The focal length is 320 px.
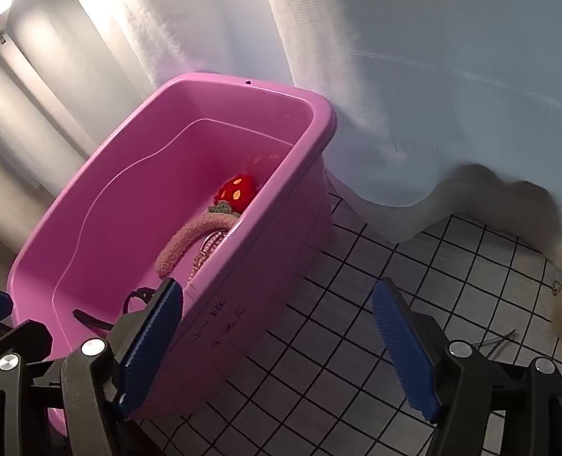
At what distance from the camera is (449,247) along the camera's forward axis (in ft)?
1.130

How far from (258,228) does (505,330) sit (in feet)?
0.962

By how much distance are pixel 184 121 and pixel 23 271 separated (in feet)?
0.927

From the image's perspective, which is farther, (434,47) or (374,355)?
(374,355)

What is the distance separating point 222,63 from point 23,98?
14.03 inches

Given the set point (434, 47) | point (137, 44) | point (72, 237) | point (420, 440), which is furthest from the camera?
point (72, 237)

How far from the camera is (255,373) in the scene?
1.102 ft

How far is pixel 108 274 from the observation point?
0.390 m

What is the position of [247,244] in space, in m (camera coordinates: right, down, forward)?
(-0.022, 0.011, 0.206)

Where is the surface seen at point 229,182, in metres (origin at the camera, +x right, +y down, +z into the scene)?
(-0.073, -0.064, 0.440)

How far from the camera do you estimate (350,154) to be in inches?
10.78

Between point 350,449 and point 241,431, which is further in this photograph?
point 241,431

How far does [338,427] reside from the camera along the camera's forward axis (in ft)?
0.921

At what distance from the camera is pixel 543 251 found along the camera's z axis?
0.892ft

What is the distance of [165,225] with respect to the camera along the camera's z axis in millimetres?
435

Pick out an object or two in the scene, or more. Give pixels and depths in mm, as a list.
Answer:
- pink plastic tub [219,325]: 254 mm

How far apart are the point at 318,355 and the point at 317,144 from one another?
226mm

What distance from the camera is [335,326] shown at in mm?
341
